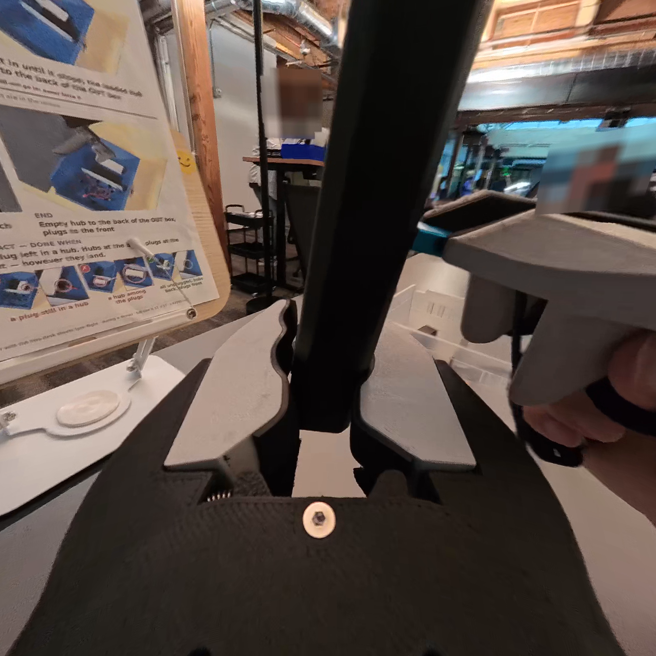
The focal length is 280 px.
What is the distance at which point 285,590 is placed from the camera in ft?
0.14

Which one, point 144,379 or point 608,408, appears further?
point 144,379

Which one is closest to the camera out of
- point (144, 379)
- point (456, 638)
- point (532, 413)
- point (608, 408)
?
point (456, 638)

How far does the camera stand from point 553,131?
4951 millimetres

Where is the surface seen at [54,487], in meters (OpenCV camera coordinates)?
(-0.267, 0.155, 0.270)

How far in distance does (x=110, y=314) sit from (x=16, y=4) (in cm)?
24.7

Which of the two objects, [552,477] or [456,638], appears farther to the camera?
[552,477]

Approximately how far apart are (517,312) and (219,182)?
3.16 meters

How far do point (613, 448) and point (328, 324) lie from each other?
0.14 m

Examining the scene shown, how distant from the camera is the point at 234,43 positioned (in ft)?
13.80

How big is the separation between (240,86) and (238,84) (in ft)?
0.14

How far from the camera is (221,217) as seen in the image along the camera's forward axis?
111.65 inches

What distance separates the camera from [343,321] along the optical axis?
0.240ft

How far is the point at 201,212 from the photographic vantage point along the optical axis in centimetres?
34.5

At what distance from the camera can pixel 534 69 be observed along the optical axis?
13.618 feet

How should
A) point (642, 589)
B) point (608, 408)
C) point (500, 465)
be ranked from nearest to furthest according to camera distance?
point (500, 465), point (608, 408), point (642, 589)

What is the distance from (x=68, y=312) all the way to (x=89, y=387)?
0.661 ft

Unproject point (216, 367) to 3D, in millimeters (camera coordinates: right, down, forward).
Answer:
(-36, 13, 90)

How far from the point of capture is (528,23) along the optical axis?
4.01 metres

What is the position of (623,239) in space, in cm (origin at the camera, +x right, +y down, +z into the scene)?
(6.4, -1.9, 6.0)

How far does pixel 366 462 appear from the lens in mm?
75

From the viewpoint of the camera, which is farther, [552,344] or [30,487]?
[30,487]

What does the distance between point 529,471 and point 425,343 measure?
352 millimetres
